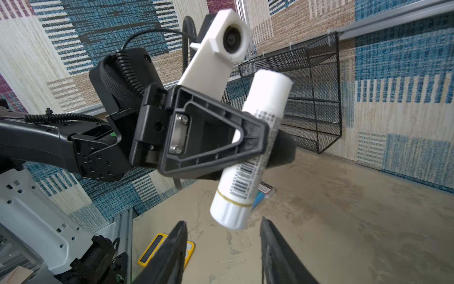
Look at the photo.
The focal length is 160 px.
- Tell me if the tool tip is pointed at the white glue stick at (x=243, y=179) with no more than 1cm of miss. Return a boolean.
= false
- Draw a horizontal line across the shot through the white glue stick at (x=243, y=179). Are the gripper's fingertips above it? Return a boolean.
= false
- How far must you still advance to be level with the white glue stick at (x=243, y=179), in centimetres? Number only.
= 1.2
